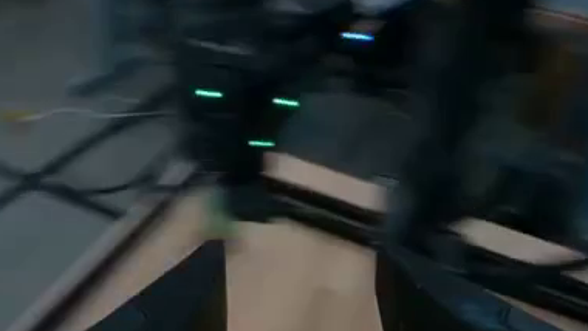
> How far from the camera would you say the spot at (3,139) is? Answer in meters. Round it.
about 2.33 meters
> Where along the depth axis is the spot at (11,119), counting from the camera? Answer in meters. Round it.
about 2.49 meters
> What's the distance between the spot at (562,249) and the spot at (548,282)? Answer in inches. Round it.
about 5 inches
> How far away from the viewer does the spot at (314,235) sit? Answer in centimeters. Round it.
about 77 centimeters
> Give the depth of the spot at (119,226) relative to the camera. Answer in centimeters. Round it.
about 69 centimeters
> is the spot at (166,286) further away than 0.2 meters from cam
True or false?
false
